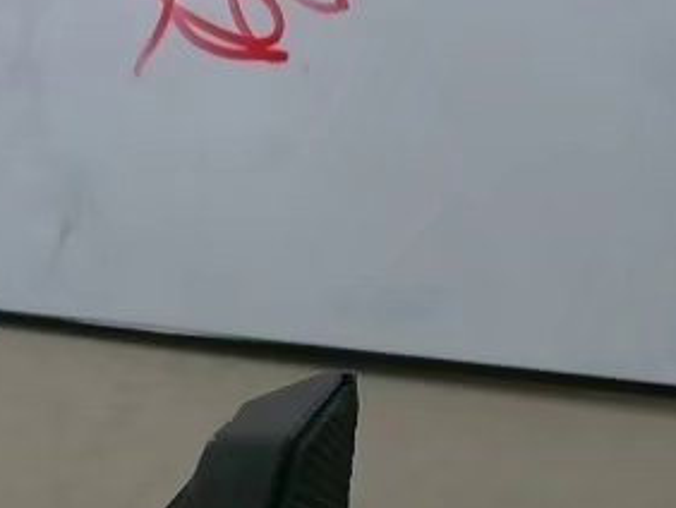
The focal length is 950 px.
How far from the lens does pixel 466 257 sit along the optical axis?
0.837 feet

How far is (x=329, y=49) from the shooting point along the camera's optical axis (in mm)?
256

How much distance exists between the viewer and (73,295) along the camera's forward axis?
11.42 inches

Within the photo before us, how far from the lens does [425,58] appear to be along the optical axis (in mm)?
249

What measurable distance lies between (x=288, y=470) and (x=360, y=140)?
0.630ft

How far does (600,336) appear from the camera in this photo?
0.25 metres

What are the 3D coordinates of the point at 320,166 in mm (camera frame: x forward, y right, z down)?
(265, -4, -24)

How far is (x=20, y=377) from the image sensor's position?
0.29 metres

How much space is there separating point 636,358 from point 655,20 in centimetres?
8.8

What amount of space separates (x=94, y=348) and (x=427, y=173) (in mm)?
120

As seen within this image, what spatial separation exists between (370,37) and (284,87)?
0.03 metres

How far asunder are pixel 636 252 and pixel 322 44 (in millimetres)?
100

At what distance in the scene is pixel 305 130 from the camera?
10.40 inches

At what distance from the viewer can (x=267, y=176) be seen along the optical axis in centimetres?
27.0

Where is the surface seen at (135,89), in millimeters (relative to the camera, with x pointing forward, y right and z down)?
(274, -55, -45)

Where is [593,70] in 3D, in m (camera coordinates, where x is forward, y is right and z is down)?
(0.236, 0.065, -0.046)

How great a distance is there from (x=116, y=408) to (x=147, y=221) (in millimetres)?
55

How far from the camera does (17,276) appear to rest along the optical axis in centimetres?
29.2
